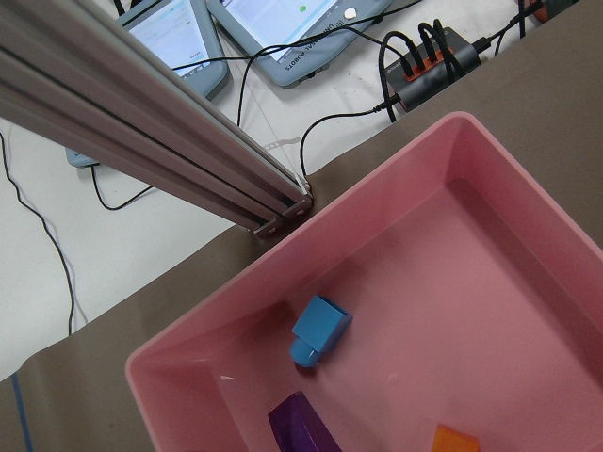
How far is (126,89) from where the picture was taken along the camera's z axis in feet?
0.709

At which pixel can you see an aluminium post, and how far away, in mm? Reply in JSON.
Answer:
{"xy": [160, 121], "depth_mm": 242}

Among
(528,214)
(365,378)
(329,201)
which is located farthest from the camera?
(329,201)

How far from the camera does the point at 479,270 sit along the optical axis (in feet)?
1.184

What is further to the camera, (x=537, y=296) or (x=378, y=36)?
(x=378, y=36)

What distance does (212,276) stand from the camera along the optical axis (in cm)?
45.5

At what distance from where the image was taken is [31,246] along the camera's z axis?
72.0 centimetres

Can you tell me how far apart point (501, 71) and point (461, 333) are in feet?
0.775

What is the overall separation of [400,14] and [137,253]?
0.487 meters

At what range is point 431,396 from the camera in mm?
353

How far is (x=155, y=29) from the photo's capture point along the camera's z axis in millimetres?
677

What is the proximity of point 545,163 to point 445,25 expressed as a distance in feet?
0.849

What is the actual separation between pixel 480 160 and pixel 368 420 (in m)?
0.230

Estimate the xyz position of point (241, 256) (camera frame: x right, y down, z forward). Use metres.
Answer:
(-0.062, 0.033, 0.446)

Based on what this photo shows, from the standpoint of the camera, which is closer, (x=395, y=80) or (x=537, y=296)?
(x=537, y=296)

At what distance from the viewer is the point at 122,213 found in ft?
2.174

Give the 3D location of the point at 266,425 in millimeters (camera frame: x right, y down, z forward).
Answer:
(-33, 184, 398)

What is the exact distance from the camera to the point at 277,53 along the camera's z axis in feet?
1.900
